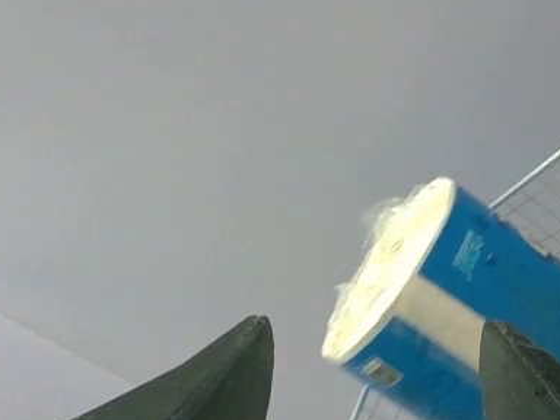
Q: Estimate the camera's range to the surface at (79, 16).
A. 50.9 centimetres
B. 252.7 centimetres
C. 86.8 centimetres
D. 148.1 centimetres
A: A. 50.9 centimetres
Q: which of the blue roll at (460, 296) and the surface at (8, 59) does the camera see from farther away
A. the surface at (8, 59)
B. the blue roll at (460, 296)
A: A. the surface at (8, 59)
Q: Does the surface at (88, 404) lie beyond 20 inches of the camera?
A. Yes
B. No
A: A. Yes
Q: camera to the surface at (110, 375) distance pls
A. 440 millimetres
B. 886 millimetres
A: B. 886 millimetres
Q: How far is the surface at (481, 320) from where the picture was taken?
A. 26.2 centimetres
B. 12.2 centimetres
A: A. 26.2 centimetres
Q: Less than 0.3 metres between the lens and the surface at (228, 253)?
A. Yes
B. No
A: B. No
